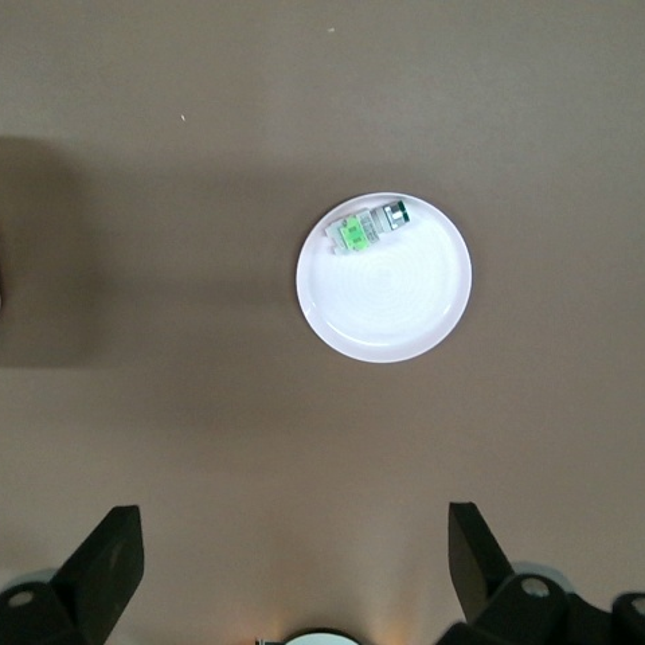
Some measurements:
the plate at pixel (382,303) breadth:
18.3 centimeters
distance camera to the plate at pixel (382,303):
57.4 centimeters
